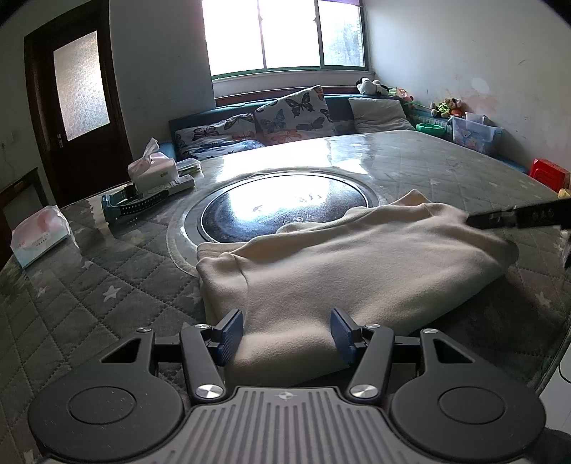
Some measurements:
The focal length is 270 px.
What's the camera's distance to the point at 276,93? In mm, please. about 2233 millimetres
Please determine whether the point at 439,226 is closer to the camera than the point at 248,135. yes
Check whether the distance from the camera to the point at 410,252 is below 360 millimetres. yes
